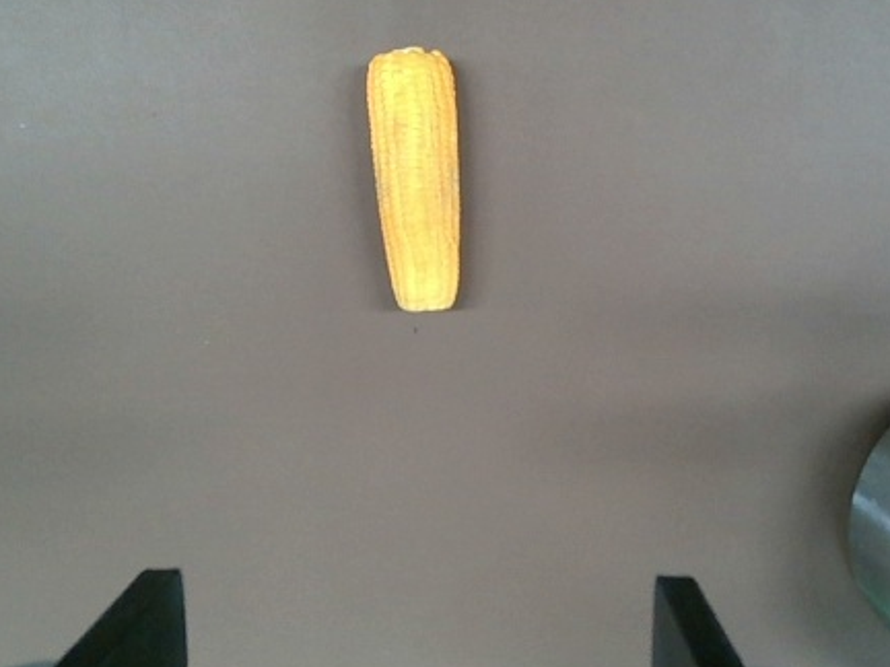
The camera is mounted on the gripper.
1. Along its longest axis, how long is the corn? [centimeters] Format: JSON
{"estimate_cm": 15.2}
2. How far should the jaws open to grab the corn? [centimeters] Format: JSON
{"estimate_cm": 4.8}
